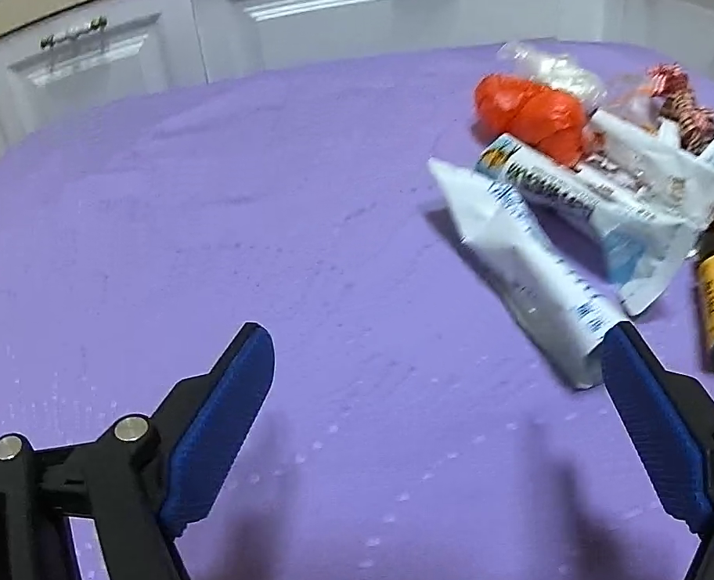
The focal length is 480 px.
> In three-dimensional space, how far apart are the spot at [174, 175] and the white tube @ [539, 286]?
260 mm
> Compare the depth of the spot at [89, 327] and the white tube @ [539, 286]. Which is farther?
the spot at [89, 327]
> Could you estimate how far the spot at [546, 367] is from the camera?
169 mm
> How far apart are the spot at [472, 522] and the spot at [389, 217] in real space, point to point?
162 mm
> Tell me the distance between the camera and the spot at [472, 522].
133 mm
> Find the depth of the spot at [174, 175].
320 mm
